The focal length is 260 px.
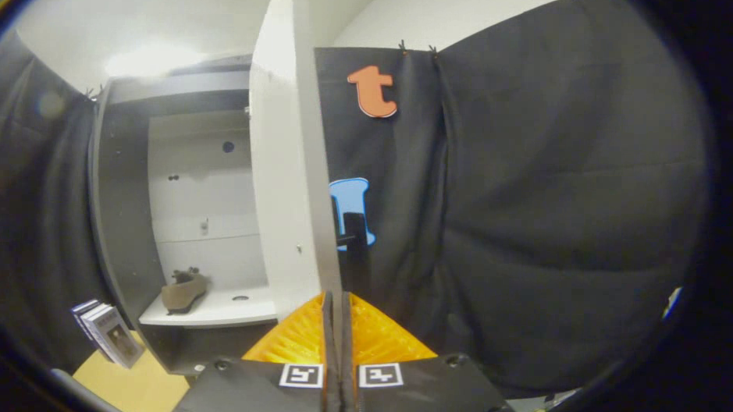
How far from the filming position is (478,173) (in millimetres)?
895

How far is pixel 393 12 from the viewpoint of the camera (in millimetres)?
1328

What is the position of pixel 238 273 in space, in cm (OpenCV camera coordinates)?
(-37.7, 23.9, 67.5)

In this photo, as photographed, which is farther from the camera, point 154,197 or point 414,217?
point 414,217

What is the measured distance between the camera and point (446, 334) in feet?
3.606

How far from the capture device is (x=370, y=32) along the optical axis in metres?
1.648

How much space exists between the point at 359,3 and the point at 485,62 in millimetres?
1857

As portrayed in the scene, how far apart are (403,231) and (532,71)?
2.829 feet

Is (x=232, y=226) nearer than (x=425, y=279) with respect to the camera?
Yes

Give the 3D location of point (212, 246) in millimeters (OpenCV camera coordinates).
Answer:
(-445, 142, 644)

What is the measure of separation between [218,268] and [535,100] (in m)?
1.164

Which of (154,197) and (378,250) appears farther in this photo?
(378,250)

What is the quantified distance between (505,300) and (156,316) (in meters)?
1.056

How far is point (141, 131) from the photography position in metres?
0.483

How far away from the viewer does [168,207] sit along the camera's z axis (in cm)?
58.3

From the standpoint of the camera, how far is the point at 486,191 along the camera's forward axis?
862 millimetres

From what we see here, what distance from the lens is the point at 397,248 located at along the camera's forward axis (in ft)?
3.413
